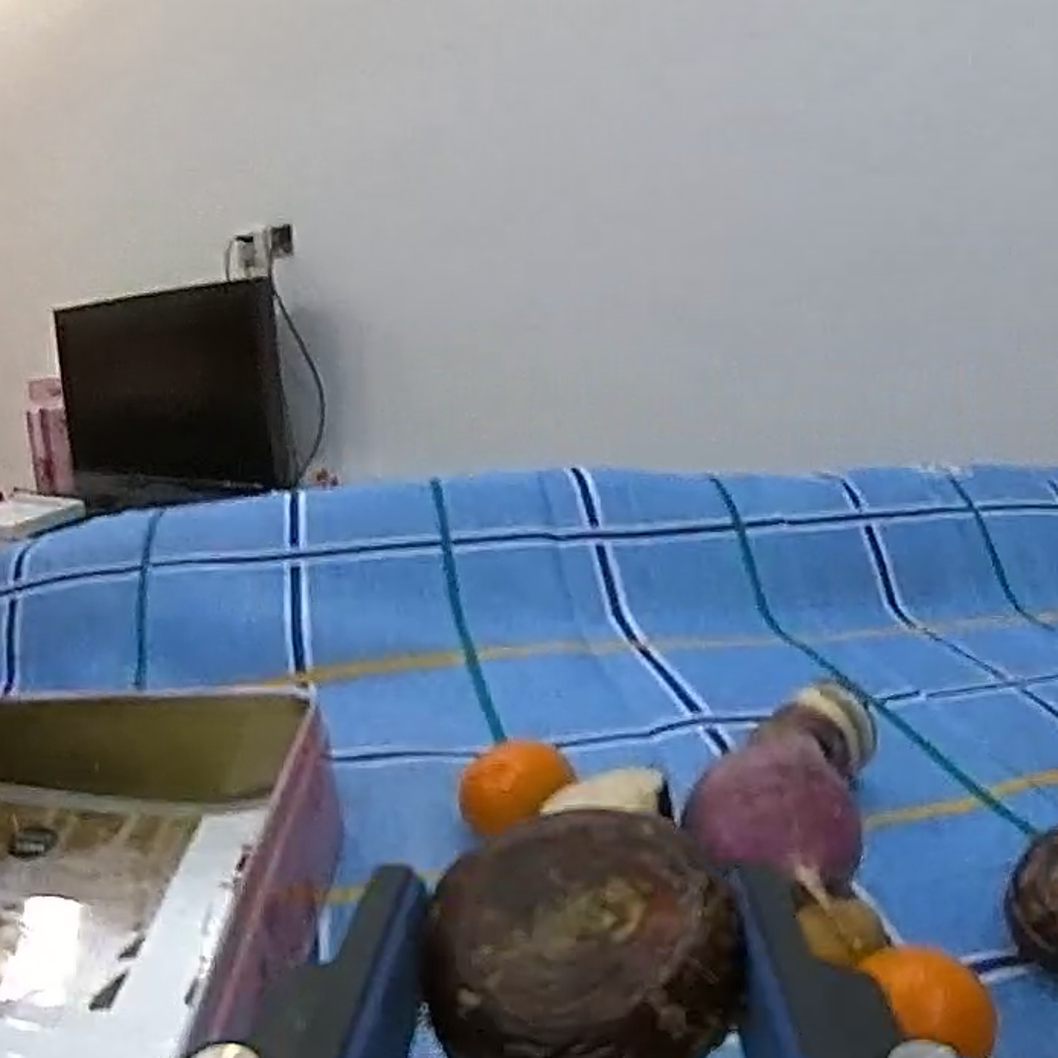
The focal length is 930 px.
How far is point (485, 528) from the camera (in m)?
0.477
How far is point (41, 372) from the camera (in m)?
2.271
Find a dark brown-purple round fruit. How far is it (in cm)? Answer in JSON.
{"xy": [584, 962], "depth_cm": 9.9}
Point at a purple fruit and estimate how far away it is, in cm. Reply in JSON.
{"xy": [778, 813], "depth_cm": 23.7}
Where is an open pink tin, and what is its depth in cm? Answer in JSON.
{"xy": [294, 834], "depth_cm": 24.0}
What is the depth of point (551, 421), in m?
1.639
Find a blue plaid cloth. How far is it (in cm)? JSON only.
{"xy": [601, 590], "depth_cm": 46.8}
